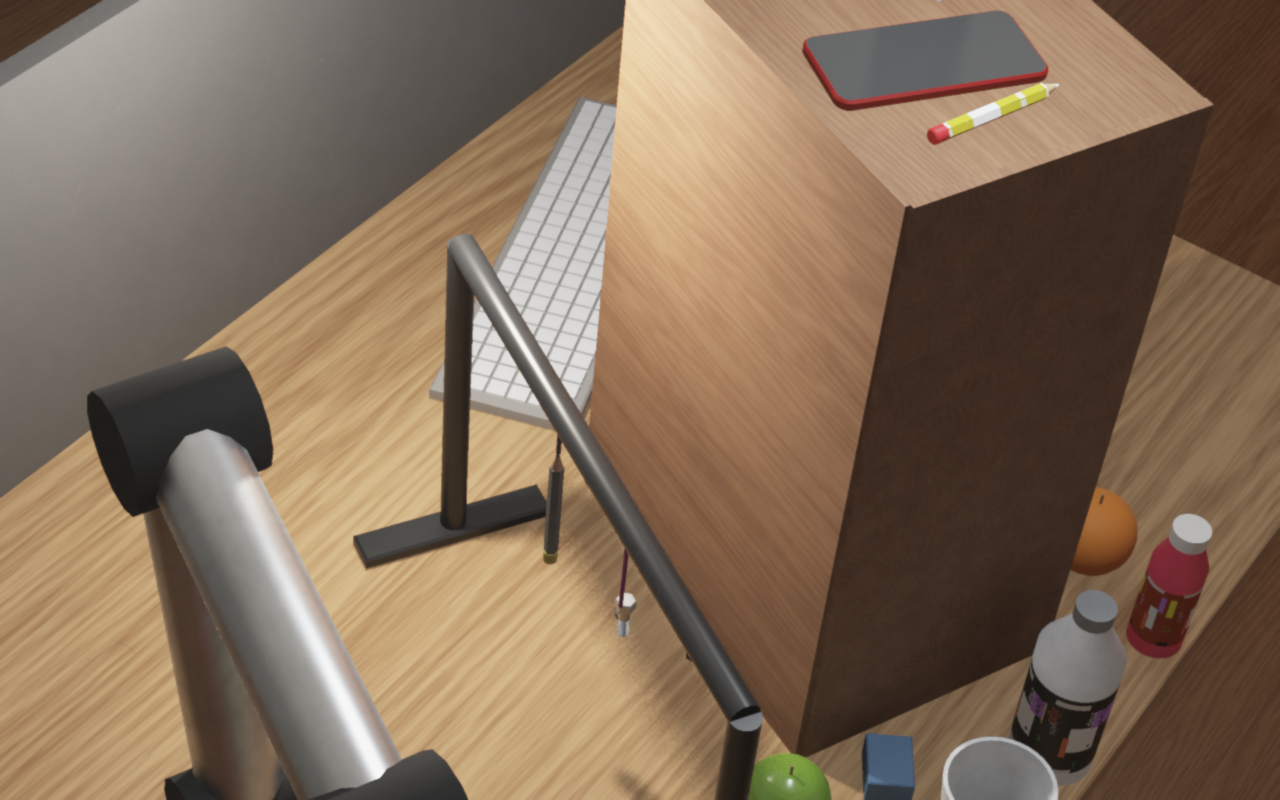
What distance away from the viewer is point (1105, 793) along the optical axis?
9.637 ft

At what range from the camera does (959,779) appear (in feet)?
5.608

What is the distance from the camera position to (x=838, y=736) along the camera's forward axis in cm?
181.2

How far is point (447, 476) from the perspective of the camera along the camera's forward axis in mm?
1884

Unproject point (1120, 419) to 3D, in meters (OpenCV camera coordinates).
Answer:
(0.420, 0.017, 2.094)

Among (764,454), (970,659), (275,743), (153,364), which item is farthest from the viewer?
(153,364)

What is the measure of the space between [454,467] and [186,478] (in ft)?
1.645

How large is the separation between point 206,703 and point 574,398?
596 millimetres

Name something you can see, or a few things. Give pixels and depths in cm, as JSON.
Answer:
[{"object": "bolt", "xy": [625, 613], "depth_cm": 160.7}, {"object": "pencil", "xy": [553, 511], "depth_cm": 167.7}]

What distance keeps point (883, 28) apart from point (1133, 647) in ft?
2.035

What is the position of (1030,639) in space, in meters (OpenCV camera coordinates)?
(0.306, 0.188, 1.875)

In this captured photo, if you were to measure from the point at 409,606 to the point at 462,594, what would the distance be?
0.143ft

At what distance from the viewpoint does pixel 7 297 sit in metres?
1.815

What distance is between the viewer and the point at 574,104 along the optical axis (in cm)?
235.1

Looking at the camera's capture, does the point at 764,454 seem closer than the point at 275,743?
No

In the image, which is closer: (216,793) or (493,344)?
(216,793)

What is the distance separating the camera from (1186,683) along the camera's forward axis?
307.2 centimetres

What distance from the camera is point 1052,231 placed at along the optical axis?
1.517 metres
